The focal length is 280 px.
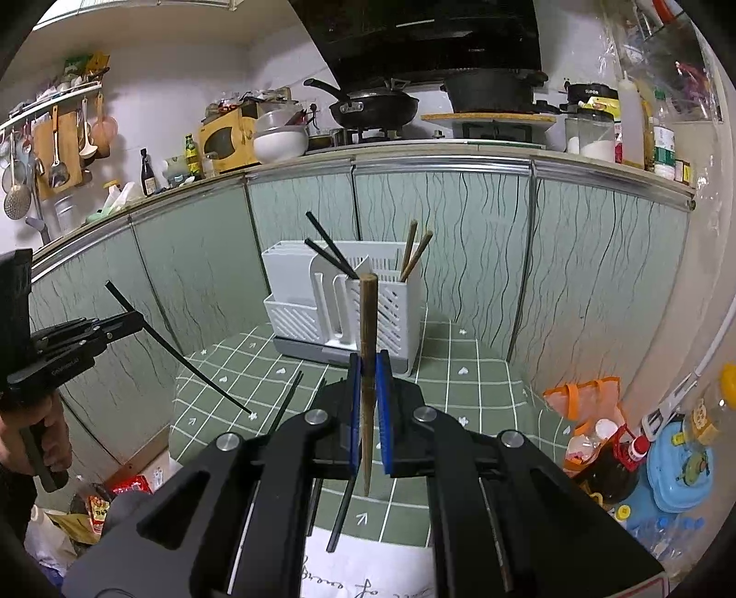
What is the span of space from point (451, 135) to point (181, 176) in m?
1.244

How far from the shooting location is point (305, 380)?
426 millimetres

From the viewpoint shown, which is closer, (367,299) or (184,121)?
(367,299)

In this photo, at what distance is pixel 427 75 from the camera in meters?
0.889

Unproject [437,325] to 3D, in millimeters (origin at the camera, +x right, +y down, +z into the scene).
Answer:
(138, 60, 525)

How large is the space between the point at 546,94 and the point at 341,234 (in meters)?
0.988

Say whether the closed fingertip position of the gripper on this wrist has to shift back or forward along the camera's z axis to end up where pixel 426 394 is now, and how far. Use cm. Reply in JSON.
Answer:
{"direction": "forward", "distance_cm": 25.4}

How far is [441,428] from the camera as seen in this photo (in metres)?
0.074

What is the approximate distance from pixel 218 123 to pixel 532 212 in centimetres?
133.8

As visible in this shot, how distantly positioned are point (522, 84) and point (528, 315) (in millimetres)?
663

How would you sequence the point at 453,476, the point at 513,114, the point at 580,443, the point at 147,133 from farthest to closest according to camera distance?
the point at 147,133 > the point at 513,114 > the point at 580,443 > the point at 453,476

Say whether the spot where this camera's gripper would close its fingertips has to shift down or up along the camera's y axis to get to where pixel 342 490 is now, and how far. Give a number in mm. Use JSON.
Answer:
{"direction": "down", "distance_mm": 186}

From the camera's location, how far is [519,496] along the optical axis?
0.046 metres

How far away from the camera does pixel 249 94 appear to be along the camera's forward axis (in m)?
0.917

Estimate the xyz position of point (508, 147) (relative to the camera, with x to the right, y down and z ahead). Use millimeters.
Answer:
(305, -312, 487)

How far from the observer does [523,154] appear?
18.82 inches

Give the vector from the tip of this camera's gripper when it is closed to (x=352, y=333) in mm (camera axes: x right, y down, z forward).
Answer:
(-20, 22, 286)

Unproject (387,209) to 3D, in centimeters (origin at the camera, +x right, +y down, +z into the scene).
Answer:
(5.7, -21.8, 70.0)

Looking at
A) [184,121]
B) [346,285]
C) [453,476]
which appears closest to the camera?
[453,476]

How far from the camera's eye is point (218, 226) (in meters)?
0.850

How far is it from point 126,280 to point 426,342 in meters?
0.795

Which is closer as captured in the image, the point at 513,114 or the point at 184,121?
the point at 513,114

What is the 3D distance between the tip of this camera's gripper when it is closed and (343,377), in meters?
0.314

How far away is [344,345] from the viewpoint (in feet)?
1.418

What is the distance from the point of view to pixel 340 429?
0.078 m

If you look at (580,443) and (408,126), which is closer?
(580,443)

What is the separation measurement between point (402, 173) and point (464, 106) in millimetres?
344
